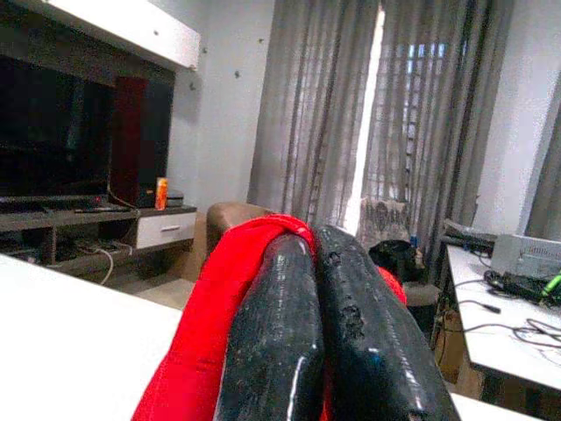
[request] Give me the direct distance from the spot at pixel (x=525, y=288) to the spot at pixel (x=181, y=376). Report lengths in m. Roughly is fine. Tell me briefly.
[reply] Looks like 1.31 m.
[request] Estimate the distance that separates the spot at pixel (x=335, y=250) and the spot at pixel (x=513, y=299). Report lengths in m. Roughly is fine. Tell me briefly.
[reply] Looks like 1.23 m.
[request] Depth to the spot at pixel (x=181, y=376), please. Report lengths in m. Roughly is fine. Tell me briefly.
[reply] Looks like 0.08 m.
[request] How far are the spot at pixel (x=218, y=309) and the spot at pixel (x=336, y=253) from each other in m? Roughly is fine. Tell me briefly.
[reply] ~0.03 m
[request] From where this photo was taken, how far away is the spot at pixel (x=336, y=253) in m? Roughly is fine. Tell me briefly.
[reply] It's roughly 0.08 m from the lens.
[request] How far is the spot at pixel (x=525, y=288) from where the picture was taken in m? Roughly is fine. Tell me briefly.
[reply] About 1.10 m.
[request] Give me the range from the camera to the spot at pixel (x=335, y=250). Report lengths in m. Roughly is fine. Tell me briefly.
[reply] The spot at pixel (x=335, y=250) sits about 0.08 m away.
